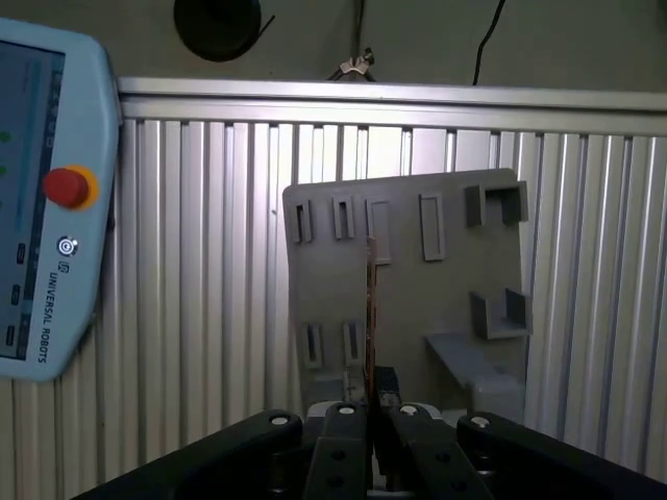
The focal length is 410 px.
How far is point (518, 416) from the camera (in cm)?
23.7
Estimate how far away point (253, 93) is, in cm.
36.0
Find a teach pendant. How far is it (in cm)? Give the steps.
Position in the image: (47, 208)
Opposite edges: (60, 30), (60, 373)
Size in pixels = 373 - 30 = 343 px
Actual size: about 28.3 cm
Depth = focal length * actual size / size in pixels = 410 * 28.3 / 343 = 33.8 cm
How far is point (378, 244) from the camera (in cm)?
35.7
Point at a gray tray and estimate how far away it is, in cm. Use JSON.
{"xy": [416, 281], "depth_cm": 36.7}
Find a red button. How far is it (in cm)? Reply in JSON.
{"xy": [68, 189], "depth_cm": 31.8}
